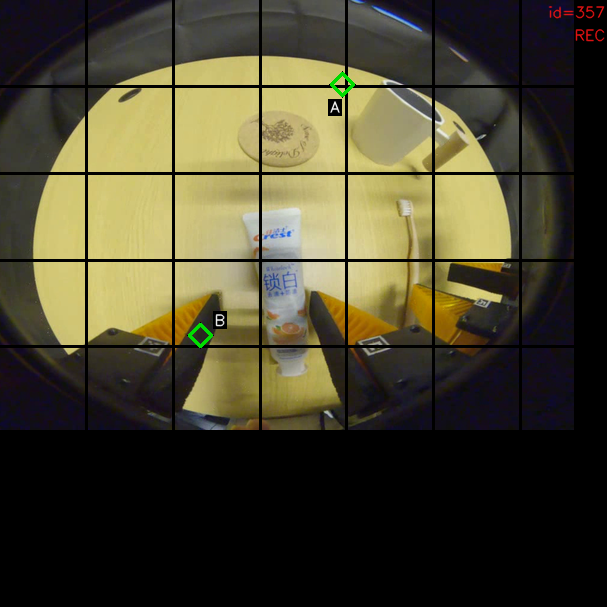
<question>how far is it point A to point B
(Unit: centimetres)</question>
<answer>36.8</answer>
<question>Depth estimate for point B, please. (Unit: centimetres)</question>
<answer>7.9</answer>
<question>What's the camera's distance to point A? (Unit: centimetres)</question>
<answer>22.3</answer>
